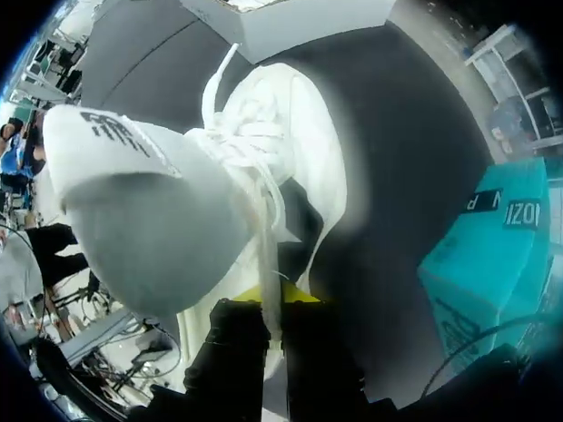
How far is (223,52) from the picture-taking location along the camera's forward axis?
0.213 metres

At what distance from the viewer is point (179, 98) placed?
219mm

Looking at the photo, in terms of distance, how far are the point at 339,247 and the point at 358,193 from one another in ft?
0.221

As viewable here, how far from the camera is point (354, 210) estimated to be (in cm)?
21.6

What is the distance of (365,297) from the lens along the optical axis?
219 millimetres

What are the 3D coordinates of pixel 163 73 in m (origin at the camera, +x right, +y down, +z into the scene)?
(-0.200, -0.237, 0.218)

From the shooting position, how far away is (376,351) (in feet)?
0.729

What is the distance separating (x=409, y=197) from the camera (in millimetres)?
212

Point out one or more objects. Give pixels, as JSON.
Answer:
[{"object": "white shoe", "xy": [293, 155]}, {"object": "laces", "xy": [243, 142]}, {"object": "teal box", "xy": [484, 255]}, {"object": "white shoebox", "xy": [293, 19]}, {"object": "tongue", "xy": [140, 201]}]

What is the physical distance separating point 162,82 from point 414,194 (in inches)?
16.54

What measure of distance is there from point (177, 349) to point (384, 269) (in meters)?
1.039

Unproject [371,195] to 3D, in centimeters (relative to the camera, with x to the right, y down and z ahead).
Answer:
(11.0, -1.9, 21.4)

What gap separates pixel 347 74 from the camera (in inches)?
8.19

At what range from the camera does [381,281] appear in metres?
0.218

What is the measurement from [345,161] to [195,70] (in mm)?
263
